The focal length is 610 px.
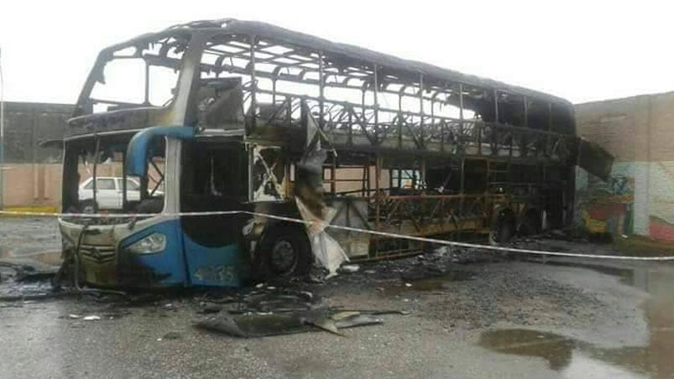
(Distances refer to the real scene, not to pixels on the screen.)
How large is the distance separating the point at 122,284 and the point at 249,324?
7.25 feet

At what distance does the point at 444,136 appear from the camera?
492 inches

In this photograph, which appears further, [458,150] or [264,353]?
[458,150]

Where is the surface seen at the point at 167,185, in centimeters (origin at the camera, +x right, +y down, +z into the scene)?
(-214, -5, 768)

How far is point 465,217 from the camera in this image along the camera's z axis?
1315 centimetres

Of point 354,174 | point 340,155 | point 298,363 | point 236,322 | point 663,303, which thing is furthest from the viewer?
point 354,174

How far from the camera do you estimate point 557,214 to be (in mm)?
17000

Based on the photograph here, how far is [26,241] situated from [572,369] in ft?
44.0

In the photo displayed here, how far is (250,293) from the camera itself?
8117 mm

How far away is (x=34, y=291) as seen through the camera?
8.23 metres

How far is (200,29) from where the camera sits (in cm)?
812

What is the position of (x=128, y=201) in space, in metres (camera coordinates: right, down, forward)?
(-2.74, 0.16, 7.95)

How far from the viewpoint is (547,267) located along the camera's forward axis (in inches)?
446

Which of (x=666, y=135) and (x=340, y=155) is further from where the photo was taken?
(x=666, y=135)

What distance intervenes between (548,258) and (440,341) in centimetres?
732

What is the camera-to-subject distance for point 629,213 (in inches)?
628

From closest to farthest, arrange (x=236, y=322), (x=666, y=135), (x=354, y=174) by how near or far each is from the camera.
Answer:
(x=236, y=322) < (x=354, y=174) < (x=666, y=135)

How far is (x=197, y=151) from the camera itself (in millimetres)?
8023

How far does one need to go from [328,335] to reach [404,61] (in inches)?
271

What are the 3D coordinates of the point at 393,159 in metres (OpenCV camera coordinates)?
(1.04, -0.55, 11.23)

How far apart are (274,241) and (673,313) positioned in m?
5.26

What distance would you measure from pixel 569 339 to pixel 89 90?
24.4 feet

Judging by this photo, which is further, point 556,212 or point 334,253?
point 556,212
